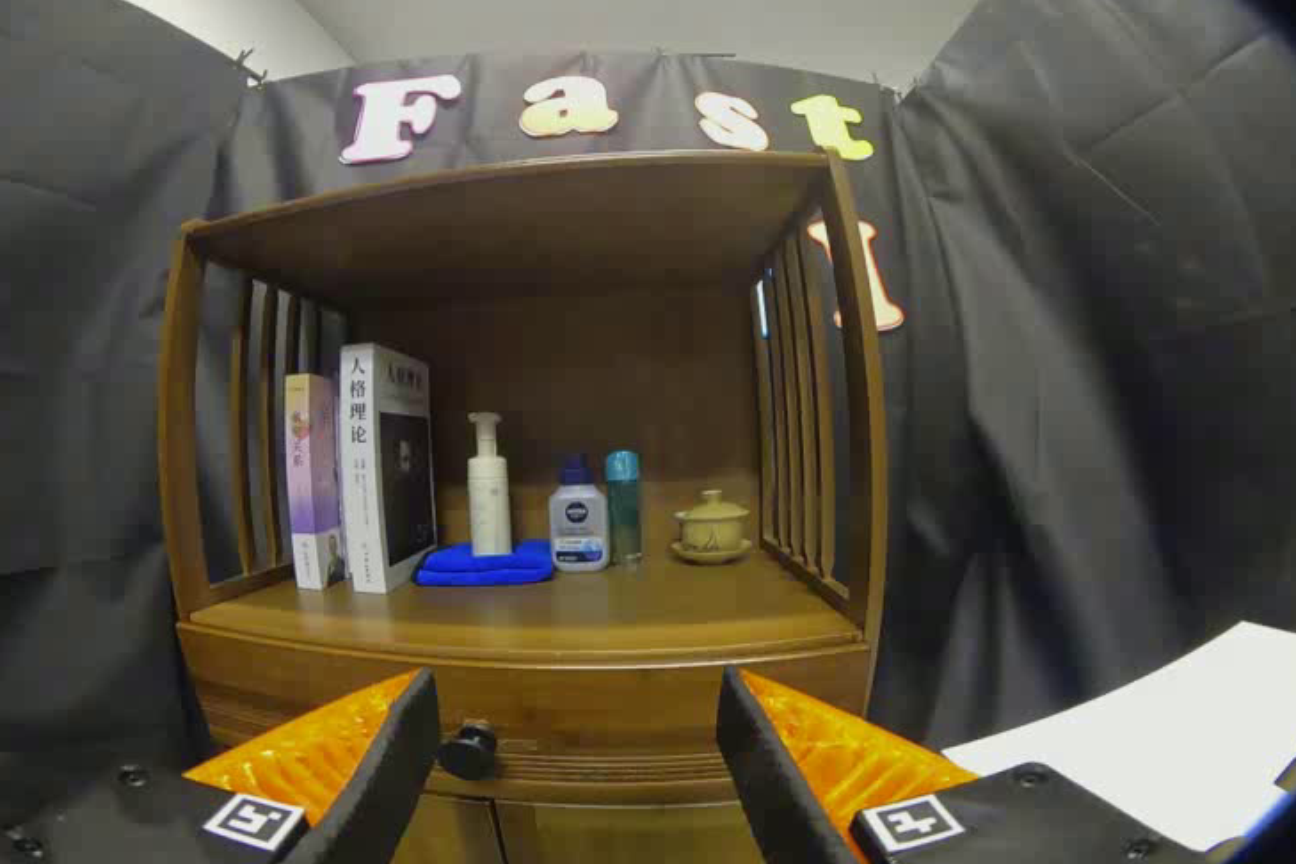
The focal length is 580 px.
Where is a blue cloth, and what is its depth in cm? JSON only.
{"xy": [457, 564], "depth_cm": 55.0}
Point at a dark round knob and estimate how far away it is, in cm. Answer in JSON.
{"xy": [464, 756], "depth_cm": 31.9}
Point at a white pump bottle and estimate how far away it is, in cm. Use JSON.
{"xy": [488, 466], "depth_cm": 61.9}
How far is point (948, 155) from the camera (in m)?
1.082
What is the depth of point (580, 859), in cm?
35.2
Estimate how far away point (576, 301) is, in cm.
71.7
